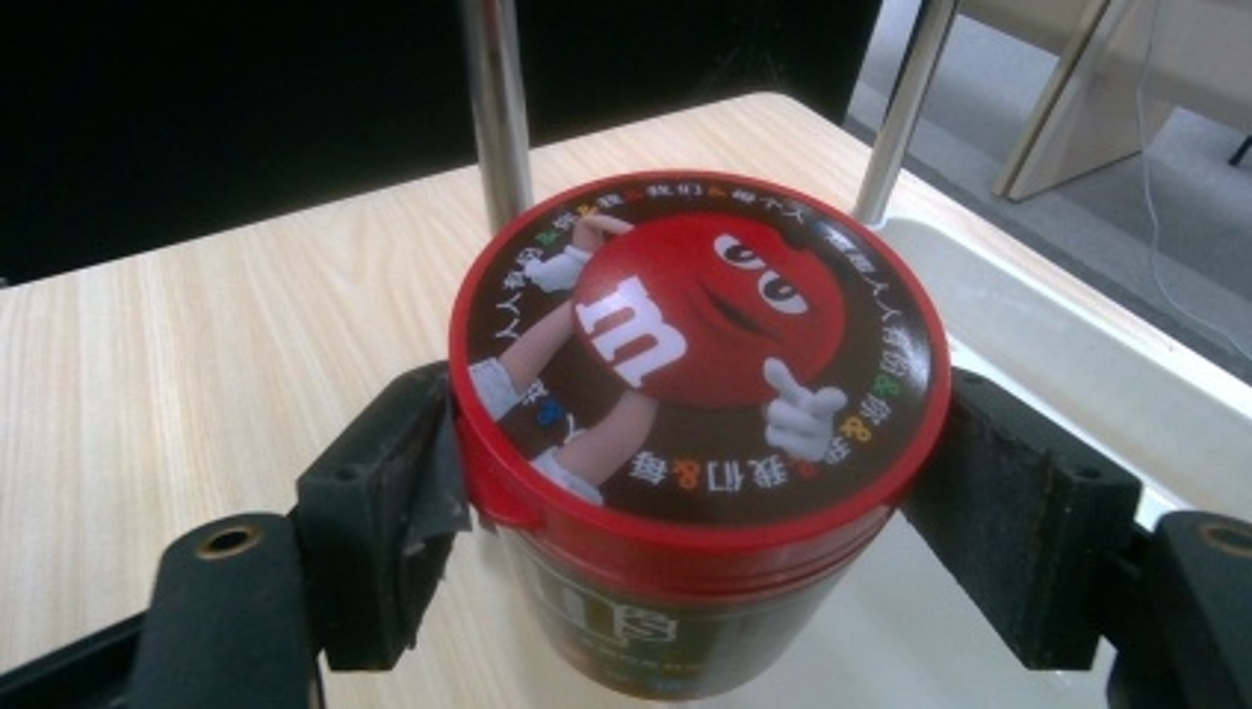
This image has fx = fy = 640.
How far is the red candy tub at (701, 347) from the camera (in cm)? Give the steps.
Real size ≈ 6.4 cm
Edge pixels: (481, 255), (854, 555)
Size in pixels = √((854 - 481)² + (555 - 255)²) = 479 px
Depth = focal length · real size / size in pixels = 640 · 6.4 / 479 = 8.6 cm
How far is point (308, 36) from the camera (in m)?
0.65
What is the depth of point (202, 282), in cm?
34.8
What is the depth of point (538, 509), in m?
0.07
